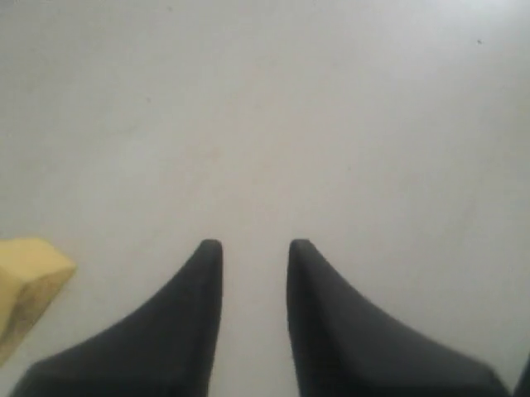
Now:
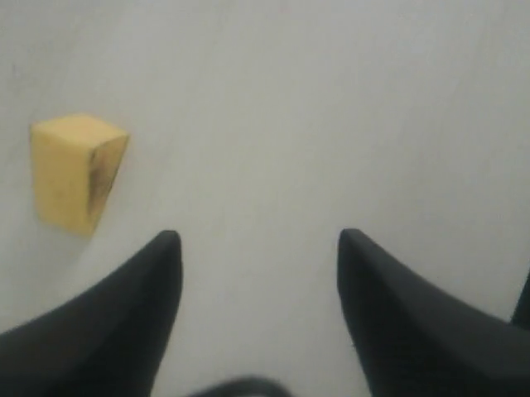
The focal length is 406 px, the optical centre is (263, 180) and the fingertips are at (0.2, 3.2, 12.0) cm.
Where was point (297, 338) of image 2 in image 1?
out of view
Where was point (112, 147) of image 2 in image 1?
[48, 281]
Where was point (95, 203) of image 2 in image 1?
[8, 338]
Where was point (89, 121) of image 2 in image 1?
[38, 246]
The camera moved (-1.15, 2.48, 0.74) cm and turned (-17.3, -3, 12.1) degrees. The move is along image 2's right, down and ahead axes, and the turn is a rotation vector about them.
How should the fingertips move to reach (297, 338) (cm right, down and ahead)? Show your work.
In image 1: out of view, so can't triangulate
Depth by eye ≈ 24.6 cm
Right of the camera = (x - centre x) · depth / focal length = (297 - 263) · 24.6 / 406 = 2.1 cm
Down from the camera = (y - centre y) · depth / focal length = (338 - 180) · 24.6 / 406 = 9.6 cm
Offset = (right, down, depth) - fingertips = (2.1, 9.6, 24.6) - (0.2, 3.2, 12.0) = (1.9, 6.4, 12.6) cm
Between the fingers? no
